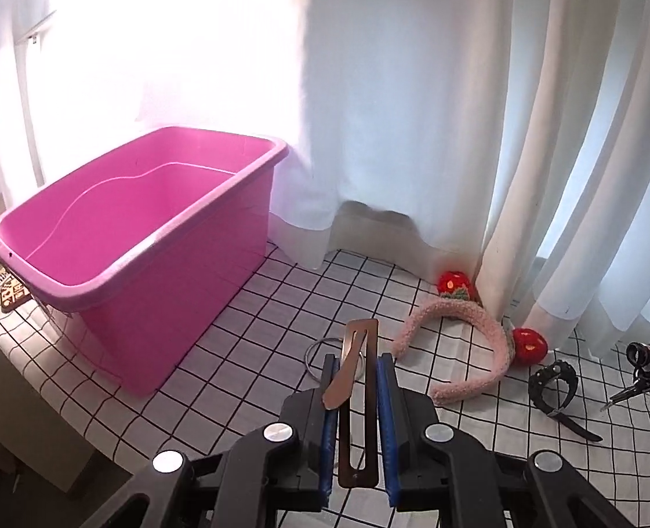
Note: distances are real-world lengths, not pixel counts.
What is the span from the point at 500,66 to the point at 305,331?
39.6 centimetres

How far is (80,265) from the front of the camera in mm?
424

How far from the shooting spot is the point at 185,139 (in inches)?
20.25

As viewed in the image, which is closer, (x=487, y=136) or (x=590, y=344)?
(x=487, y=136)

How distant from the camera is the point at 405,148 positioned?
0.475 metres

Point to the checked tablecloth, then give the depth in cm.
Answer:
(242, 346), 42.5 cm

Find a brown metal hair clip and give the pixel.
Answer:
[358,410]

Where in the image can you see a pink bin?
(144, 259)

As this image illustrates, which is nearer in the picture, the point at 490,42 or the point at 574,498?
the point at 574,498

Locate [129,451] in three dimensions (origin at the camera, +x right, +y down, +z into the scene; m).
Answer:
(-0.210, 0.191, 0.293)

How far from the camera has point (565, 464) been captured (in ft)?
0.178

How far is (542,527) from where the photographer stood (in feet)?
0.141

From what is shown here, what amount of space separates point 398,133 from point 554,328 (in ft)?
1.153

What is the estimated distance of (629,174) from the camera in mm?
273

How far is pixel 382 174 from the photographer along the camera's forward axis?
51.1cm

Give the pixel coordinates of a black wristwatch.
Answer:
(552,389)

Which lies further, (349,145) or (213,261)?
(349,145)

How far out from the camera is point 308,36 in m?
0.351

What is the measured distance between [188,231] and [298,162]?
212mm

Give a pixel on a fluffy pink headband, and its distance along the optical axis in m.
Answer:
[480,346], 0.448 m

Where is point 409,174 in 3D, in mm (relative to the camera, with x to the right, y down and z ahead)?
(119, -129, 492)

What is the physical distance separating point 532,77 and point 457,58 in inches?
3.57
